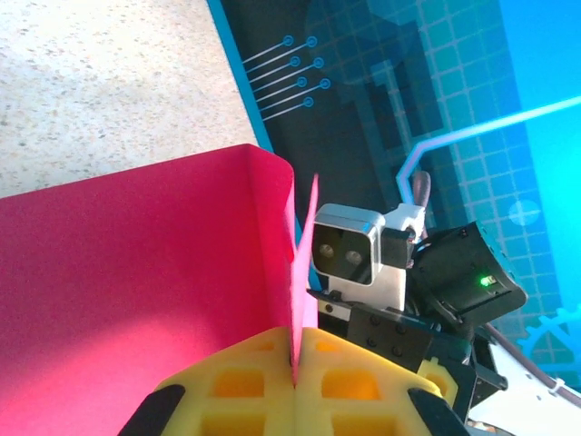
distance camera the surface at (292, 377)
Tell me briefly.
Maybe 0.065 metres.
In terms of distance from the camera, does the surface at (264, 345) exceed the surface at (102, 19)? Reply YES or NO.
NO
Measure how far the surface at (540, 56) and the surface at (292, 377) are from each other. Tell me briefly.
Roughly 0.632 metres.
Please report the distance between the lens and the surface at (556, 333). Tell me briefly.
About 0.606 metres from the camera.
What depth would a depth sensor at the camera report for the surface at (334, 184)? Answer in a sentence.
It's 0.677 metres away.
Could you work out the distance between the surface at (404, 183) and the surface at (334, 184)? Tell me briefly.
0.128 metres or so.
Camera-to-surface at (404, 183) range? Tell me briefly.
0.632 metres, roughly.
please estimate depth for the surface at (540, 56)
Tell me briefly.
0.509 metres.
